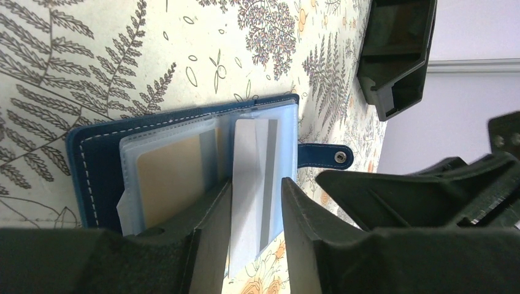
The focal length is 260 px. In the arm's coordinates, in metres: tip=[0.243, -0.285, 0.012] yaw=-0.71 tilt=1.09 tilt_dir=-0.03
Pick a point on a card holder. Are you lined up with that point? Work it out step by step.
Card holder: at (92, 140)
Going straight down, the gripper lands at: (250, 180)
Error right in the image ≈ -0.076 m
Error up in the image ≈ 0.039 m
Image right, in the arm's axes = (cos(yaw), sin(yaw)) = (cos(-0.71), sin(-0.71)) = (0.758, -0.652)
Image up, in the arm's axes = (-sin(yaw), cos(yaw)) = (0.652, 0.758)
Move = error right · image right + error up · image up = -0.076 · (0.758, -0.652) + 0.039 · (0.652, 0.758) = (-0.032, 0.079) m
Target = tip + move = (0.243, -0.285) + (-0.032, 0.079) = (0.211, -0.206) m
Length of the move = √((-0.032)² + 0.079²) = 0.085 m
Lined up (within 0.02 m)? 0.085 ≥ 0.02, so no
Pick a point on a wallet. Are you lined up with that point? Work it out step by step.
Wallet: at (165, 154)
Going straight down, the gripper lands at: (250, 180)
Error right in the image ≈ -0.053 m
Error up in the image ≈ 0.030 m
Image right, in the arm's axes = (cos(yaw), sin(yaw)) = (cos(-0.71), sin(-0.71)) = (0.758, -0.652)
Image up, in the arm's axes = (-sin(yaw), cos(yaw)) = (0.652, 0.758)
Move = error right · image right + error up · image up = -0.053 · (0.758, -0.652) + 0.030 · (0.652, 0.758) = (-0.021, 0.057) m
Target = tip + move = (0.243, -0.285) + (-0.021, 0.057) = (0.222, -0.228) m
Length of the move = √((-0.021)² + 0.057²) = 0.061 m
Lined up (within 0.02 m)? 0.061 ≥ 0.02, so no
